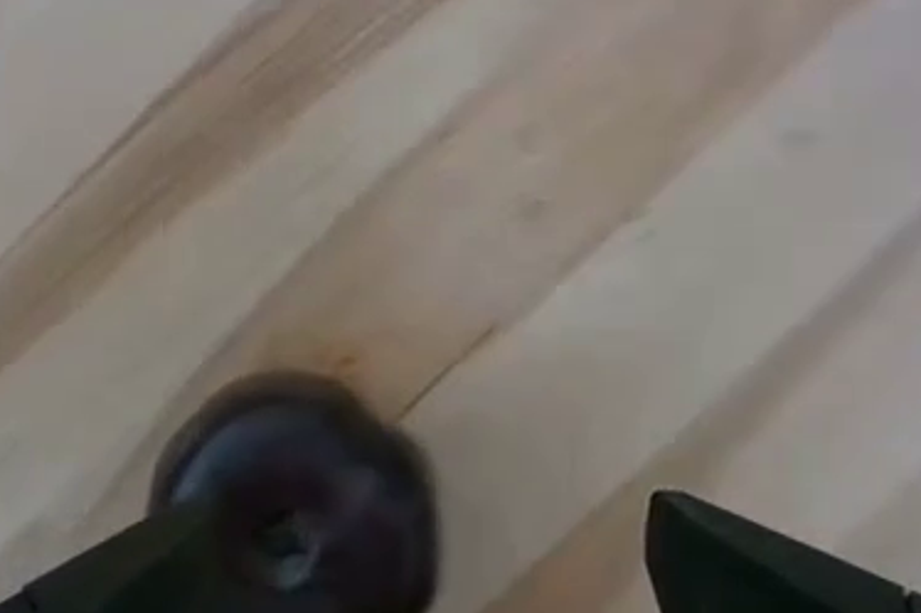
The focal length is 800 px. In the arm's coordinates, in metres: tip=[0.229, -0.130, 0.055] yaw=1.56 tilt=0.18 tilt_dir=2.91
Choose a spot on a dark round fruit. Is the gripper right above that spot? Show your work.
Dark round fruit: pixel (306, 476)
Where the gripper would land: (416, 454)
Gap right in the image ≈ -0.019 m
Gap up in the image ≈ -0.001 m
Image right, in the arm's axes = (cos(yaw), sin(yaw)) = (cos(1.56), sin(1.56)) = (0.011, 1.000)
Image up, in the arm's axes = (-sin(yaw), cos(yaw)) = (-1.000, 0.011)
Move = gap right × image right + gap up × image up = -0.019 × (0.011, 1.000) + (-0.001) × (-1.000, 0.011) = (0.001, -0.019) m
New position = tip + move = (0.229, -0.130) + (0.001, -0.019) = (0.230, -0.149) m
Length of the move = √(0.001² + (-0.019)²) = 0.019 m
Lined up (within 0.02 m)? 0.019 < 0.02, so yes
